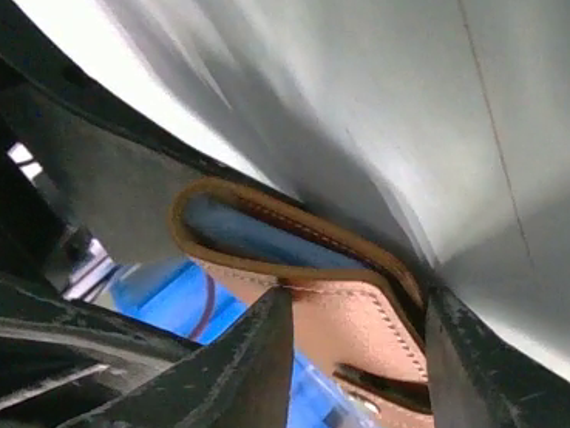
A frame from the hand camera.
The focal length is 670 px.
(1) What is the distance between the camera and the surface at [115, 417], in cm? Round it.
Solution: Approx. 8 centimeters
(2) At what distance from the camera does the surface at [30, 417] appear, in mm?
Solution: Approx. 174 millimeters
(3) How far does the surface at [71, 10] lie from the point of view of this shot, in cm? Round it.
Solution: Approx. 28 centimeters
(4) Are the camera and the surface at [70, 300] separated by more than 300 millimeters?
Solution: Nope
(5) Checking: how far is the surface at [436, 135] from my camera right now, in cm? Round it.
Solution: Approx. 9 centimeters
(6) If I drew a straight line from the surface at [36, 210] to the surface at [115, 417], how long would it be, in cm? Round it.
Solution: Approx. 15 centimeters
